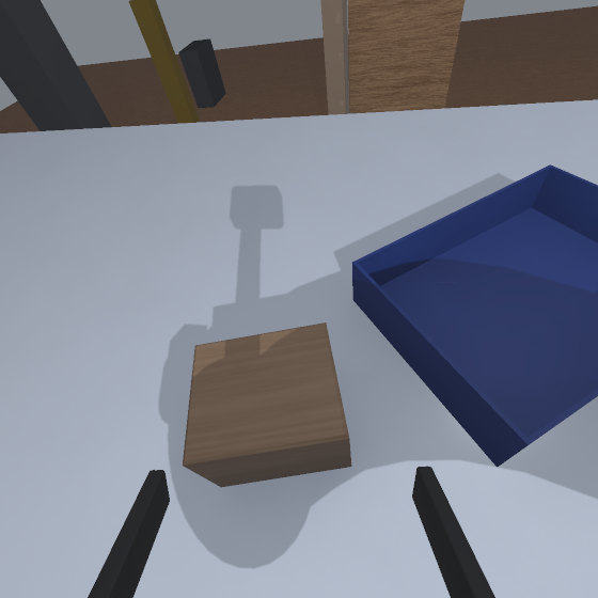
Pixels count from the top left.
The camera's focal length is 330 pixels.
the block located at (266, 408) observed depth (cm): 13.5
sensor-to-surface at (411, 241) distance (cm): 20.8
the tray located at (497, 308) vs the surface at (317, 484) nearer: surface at (317, 484)
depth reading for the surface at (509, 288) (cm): 20.9
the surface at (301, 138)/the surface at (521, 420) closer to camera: surface at (521, 420)
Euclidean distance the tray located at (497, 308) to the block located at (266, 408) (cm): 15.6
